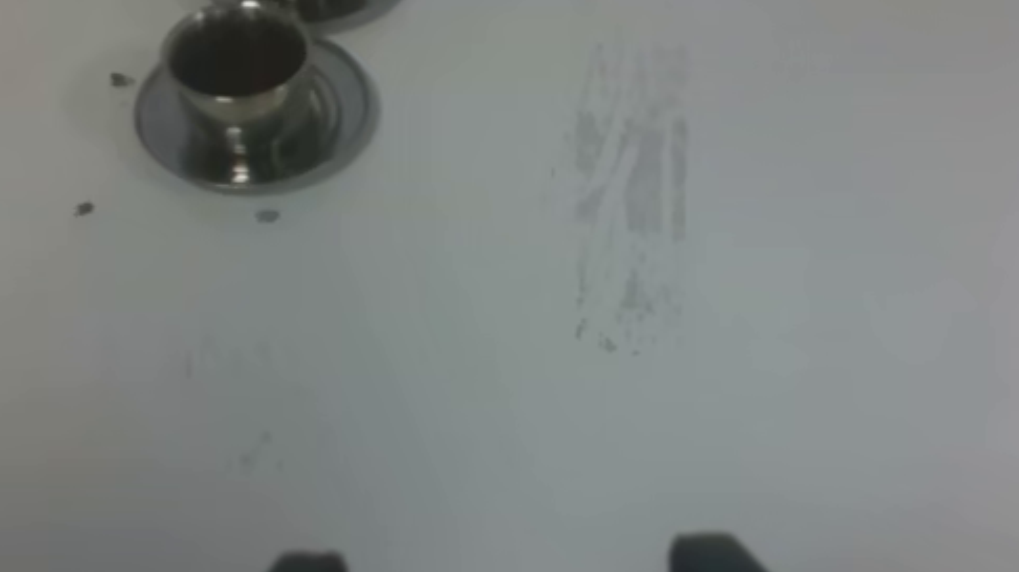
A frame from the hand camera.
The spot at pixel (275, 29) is 37 mm above the work surface.
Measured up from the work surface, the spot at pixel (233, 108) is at 36 mm.
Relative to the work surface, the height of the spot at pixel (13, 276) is 0 mm.
